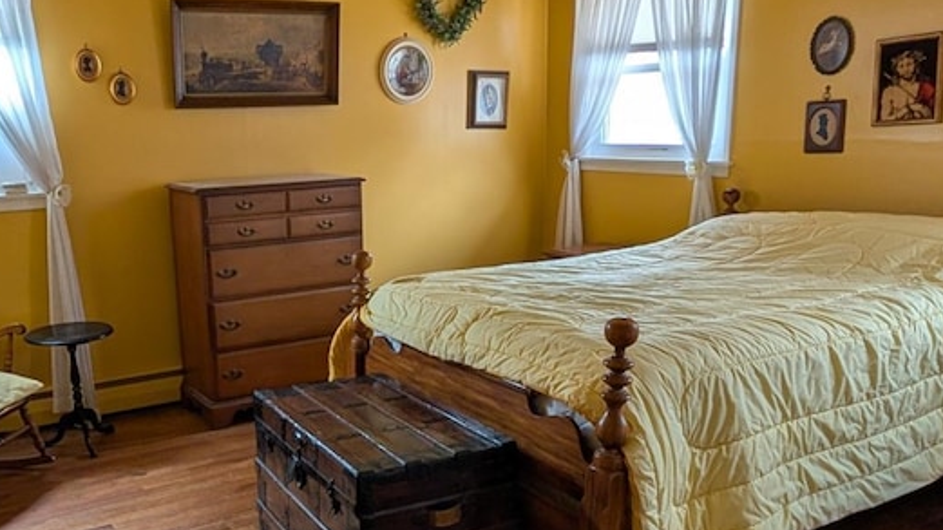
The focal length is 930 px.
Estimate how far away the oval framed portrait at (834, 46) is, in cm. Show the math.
Edge pixels: (832, 15), (832, 77)
Real span ≈ 28.1 cm
Span in the image = 77 - 15 = 62 px
Distance = focal length * real span / span in the image = 930 * 28.1 / 62 = 421.5 cm
